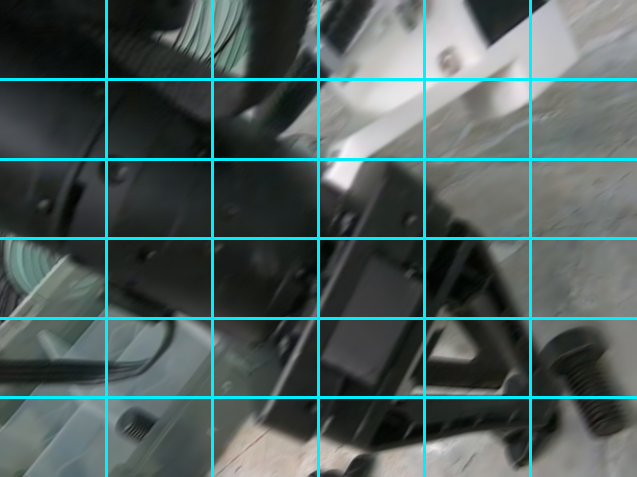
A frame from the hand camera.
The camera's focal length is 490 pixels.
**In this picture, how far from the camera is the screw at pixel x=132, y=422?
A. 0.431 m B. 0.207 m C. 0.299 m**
C

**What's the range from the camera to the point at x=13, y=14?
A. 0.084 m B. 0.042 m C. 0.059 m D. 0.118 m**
D

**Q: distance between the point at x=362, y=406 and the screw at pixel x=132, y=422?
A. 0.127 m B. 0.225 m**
B

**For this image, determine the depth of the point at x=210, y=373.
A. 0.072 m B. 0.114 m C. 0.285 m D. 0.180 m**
C

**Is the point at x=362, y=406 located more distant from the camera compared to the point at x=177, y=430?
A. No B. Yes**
A

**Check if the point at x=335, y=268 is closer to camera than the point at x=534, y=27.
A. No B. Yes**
B

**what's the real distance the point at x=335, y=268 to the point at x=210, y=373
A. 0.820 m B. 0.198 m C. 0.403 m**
B

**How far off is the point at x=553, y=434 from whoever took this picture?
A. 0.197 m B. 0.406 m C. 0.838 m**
A

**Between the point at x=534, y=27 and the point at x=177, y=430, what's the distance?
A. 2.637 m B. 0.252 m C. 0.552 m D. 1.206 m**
B

